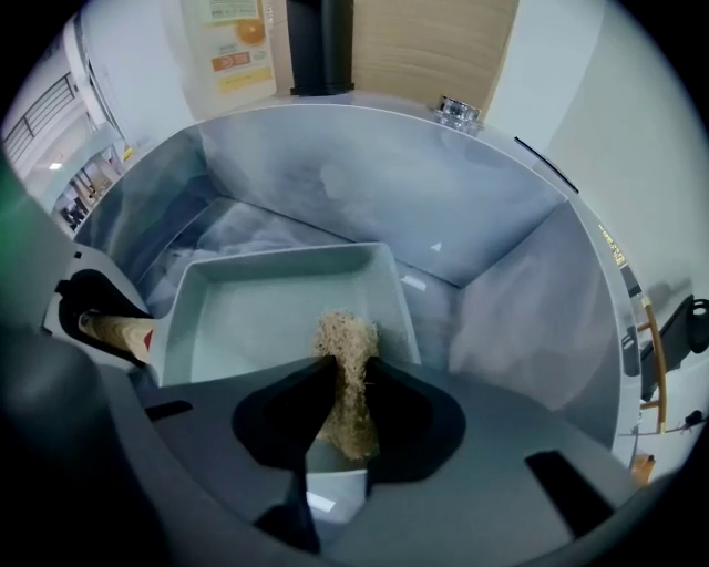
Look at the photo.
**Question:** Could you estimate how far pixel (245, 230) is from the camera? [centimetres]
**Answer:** 19.8 centimetres

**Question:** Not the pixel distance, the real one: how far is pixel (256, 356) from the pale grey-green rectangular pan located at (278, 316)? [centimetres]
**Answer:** 4.0 centimetres

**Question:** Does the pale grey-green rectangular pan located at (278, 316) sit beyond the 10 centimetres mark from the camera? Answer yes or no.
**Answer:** yes

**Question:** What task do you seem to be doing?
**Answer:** I seem to be washing a pan in a sink.

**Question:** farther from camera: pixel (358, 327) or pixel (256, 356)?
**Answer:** pixel (256, 356)

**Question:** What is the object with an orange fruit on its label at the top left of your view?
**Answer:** It is a plastic bottle or jug, pale in colour, with a printed label.

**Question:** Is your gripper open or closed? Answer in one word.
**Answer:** Closed

